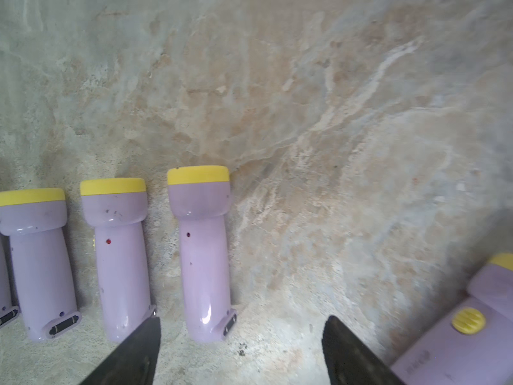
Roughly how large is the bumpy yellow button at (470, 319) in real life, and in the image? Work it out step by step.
Physical size ≈ 1.8 cm
Edges: (459, 331), (479, 311)
Size in pixels = √((479 - 459)² + (331 - 311)²) = 28 px
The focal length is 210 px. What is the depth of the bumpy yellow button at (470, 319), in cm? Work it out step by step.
Distance from the camera = focal length · physical size / size in pixels = 210 · 1.8 / 28 = 13.5 cm
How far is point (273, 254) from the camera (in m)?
0.176
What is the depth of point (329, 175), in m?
0.166
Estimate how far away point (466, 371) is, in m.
0.131
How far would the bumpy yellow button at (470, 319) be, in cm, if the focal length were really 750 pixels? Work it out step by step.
Distance from the camera = focal length · physical size / size in pixels = 750 · 1.8 / 28 = 48.2 cm
